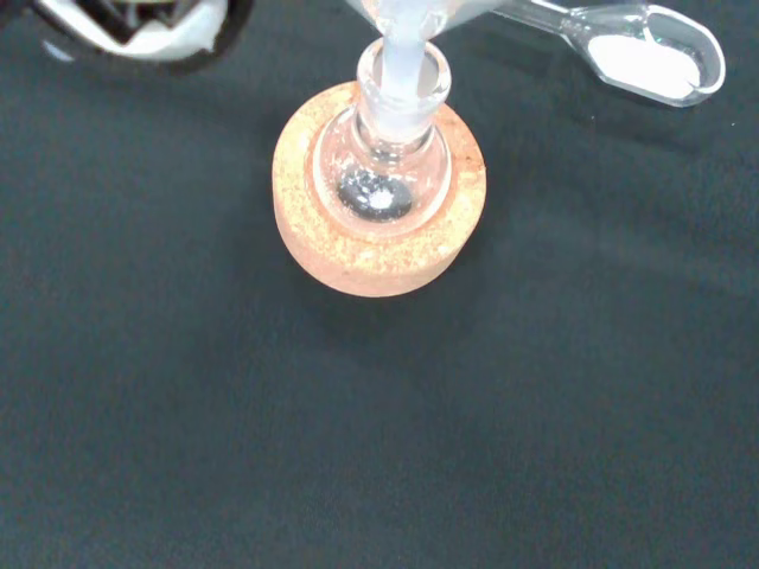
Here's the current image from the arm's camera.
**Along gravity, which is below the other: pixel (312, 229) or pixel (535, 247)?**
It's pixel (535, 247).

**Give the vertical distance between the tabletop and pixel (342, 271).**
It's 2.1 cm up.

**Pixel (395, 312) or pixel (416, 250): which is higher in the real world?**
Pixel (416, 250) is higher.

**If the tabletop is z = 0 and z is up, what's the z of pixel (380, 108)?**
Its height is 8.0 cm.

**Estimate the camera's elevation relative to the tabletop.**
The camera is at 26.9 cm.

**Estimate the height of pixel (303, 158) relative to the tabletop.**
Its height is 2.9 cm.

